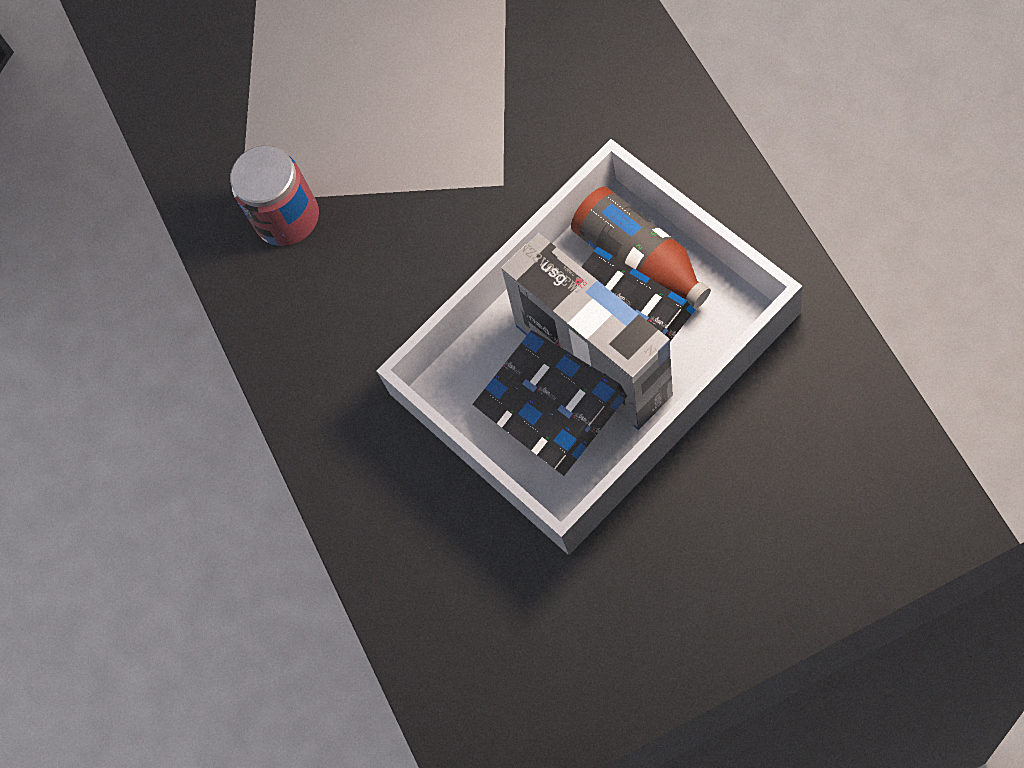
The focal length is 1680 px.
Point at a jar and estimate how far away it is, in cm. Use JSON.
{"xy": [274, 195], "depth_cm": 200.9}
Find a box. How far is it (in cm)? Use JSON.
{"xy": [590, 325], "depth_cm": 184.2}
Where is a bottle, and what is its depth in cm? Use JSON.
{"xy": [637, 244], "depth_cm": 197.0}
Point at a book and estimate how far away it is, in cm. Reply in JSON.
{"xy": [566, 386], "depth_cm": 190.8}
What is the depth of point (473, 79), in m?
2.17
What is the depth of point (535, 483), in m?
1.95
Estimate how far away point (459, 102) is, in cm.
215.8
